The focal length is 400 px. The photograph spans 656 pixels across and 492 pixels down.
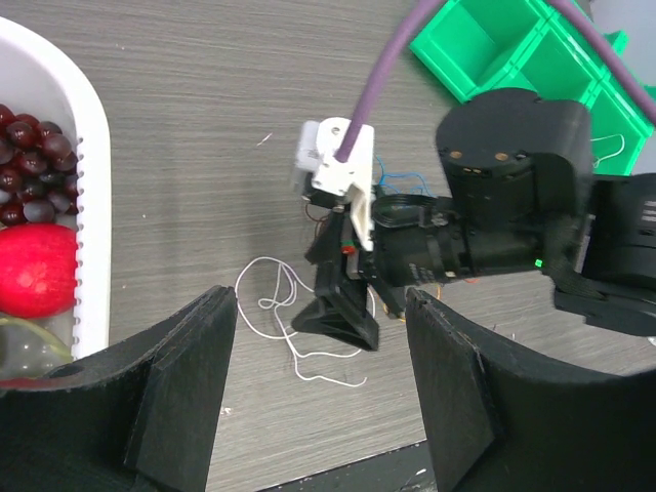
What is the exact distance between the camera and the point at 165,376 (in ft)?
0.28

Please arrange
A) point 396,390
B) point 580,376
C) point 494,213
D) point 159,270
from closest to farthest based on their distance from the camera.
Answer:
1. point 580,376
2. point 494,213
3. point 159,270
4. point 396,390

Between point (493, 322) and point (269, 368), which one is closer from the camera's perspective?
point (269, 368)

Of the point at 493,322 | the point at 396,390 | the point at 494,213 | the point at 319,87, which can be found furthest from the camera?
the point at 493,322

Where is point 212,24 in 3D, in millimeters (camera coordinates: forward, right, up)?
(470, -137, 264)

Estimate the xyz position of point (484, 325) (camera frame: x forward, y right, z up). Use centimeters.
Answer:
(53.5, 20.7, -10.3)

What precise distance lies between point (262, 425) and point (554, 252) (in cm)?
32.6

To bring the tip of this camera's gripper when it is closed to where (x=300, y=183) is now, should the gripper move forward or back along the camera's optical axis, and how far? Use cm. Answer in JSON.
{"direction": "forward", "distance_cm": 7.6}

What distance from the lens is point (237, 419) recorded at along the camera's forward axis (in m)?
0.40

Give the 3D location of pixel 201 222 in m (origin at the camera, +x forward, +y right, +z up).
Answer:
(0.424, -0.135, 0.027)

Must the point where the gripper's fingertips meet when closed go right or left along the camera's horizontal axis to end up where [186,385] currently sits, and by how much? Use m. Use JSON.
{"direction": "left", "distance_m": 0.031}

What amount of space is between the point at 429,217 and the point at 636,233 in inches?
4.30

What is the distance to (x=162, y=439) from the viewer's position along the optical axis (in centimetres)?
8.3

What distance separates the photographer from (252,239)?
44.1 cm

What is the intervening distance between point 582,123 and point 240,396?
369 mm

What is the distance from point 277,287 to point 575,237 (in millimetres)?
299

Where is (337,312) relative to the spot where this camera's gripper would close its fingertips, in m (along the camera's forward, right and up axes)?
(0.126, 0.009, -0.025)

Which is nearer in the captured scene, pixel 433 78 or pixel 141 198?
pixel 141 198

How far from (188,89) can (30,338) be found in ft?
0.95

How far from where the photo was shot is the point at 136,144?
414mm

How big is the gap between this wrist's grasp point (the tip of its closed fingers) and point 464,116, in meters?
0.13

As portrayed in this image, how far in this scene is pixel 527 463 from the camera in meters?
0.07

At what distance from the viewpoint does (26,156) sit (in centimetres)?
31.2

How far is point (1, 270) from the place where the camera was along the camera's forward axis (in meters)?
0.29

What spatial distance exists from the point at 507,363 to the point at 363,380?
1.313 ft

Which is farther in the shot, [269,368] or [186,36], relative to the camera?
[186,36]

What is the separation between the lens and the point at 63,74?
0.26m
